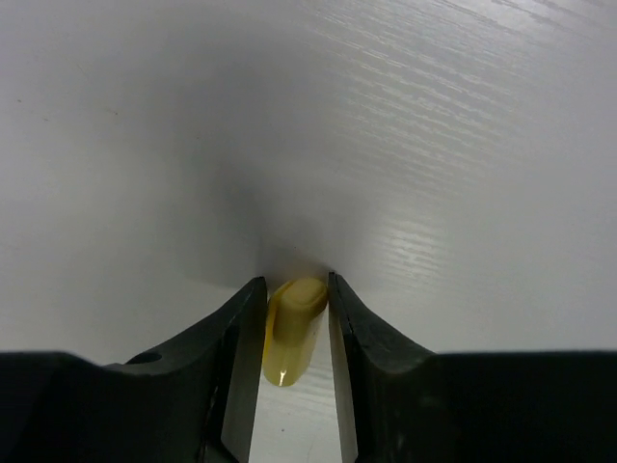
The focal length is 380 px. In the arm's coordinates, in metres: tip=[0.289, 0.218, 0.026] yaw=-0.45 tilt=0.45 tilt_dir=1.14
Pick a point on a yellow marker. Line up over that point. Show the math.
Yellow marker: pixel (299, 303)
Going straight down, the gripper lands at: (297, 283)
Offset right in the image ≈ 0.001 m
Offset up in the image ≈ 0.000 m
Image right, in the arm's axes = (cos(yaw), sin(yaw)) = (cos(-0.45), sin(-0.45)) = (0.900, -0.435)
Image up, in the arm's axes = (-sin(yaw), cos(yaw)) = (0.435, 0.900)
Move = offset right × image right + offset up × image up = 0.001 × (0.900, -0.435) + 0.000 × (0.435, 0.900) = (0.001, 0.000) m
Target = tip + move = (0.289, 0.218) + (0.001, 0.000) = (0.290, 0.218) m
Length of the move = √(0.001² + 0.000²) = 0.001 m
Lined up before the move (within 0.02 m)? 0.001 < 0.02, so yes
